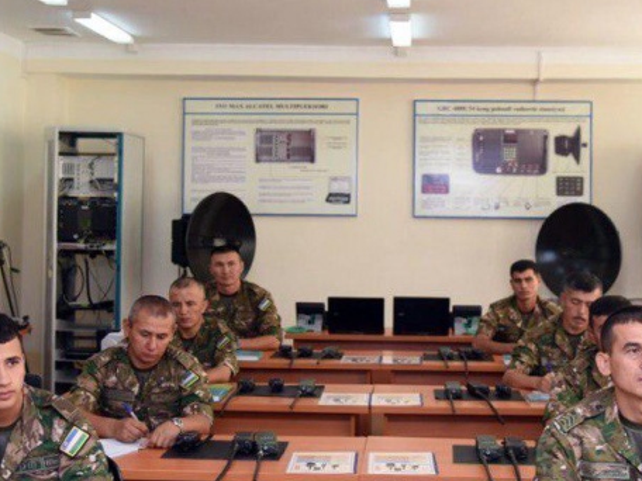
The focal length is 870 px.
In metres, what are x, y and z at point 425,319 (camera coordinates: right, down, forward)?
(0.74, 0.56, 6.17)

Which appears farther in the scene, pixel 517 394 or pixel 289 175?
pixel 289 175

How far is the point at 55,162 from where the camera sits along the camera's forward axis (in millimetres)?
6982

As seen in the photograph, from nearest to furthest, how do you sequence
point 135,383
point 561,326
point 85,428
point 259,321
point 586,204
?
point 85,428, point 135,383, point 561,326, point 259,321, point 586,204

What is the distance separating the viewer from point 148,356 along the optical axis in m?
3.85

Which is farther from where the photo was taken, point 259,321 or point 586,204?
point 586,204

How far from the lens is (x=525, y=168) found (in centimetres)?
752

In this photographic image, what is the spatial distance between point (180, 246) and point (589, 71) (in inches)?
147

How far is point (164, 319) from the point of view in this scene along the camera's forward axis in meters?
3.80

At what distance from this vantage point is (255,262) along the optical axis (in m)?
7.78

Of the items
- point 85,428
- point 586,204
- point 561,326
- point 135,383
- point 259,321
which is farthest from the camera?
point 586,204

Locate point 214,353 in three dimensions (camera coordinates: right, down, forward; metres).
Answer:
(-0.58, 0.62, 4.88)

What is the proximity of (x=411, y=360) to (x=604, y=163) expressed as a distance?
323 centimetres

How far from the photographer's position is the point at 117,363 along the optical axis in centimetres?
398

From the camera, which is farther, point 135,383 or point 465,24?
point 465,24

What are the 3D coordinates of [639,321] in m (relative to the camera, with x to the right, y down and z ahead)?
(0.94, 0.24, 2.54)

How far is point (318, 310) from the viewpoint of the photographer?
253 inches

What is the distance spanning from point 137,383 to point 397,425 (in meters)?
1.25

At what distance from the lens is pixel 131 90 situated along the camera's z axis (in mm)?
7846

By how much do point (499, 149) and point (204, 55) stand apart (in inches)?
105

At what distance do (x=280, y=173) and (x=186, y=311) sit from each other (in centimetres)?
326

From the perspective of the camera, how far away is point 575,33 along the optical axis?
21.9 feet

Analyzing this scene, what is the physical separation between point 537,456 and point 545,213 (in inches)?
206
